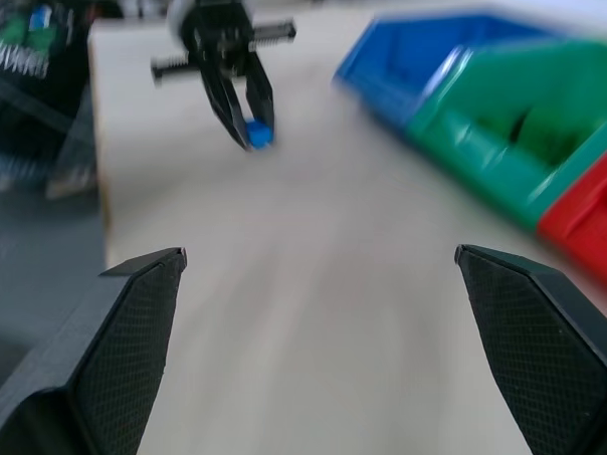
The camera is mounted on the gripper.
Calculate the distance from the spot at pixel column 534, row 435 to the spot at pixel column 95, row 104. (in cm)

~42.7 cm

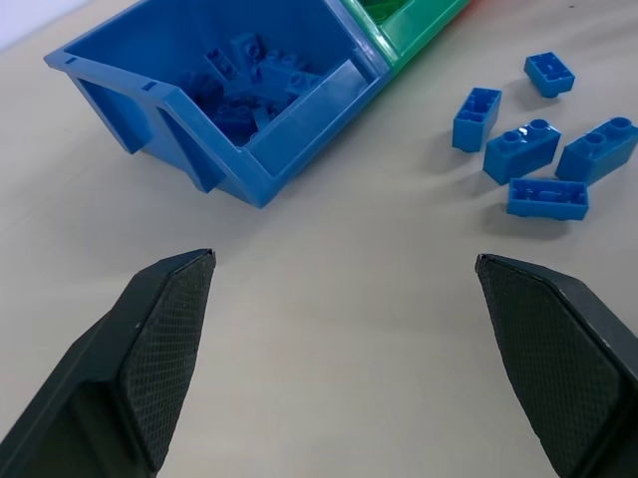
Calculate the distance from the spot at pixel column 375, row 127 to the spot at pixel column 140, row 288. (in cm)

~21.0 cm

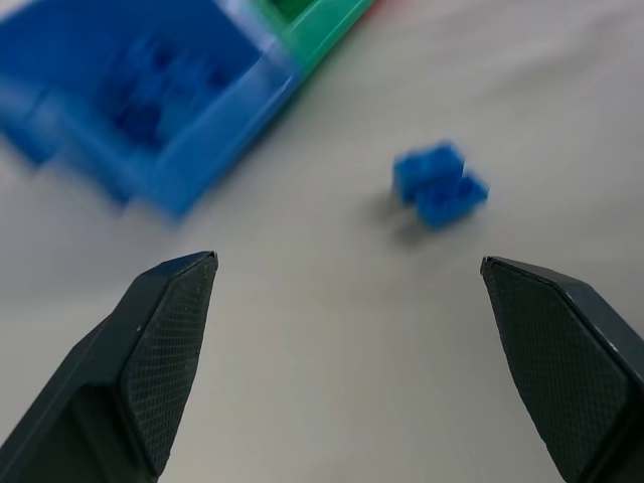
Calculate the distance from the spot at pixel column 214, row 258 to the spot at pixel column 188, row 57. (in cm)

~22.6 cm

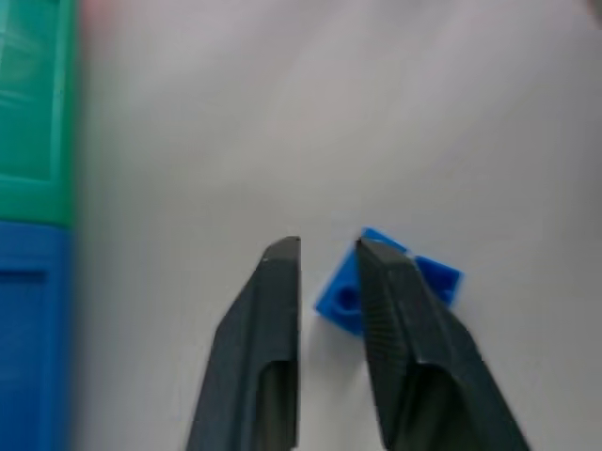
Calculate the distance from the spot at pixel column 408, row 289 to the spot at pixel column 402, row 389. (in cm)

~1.7 cm

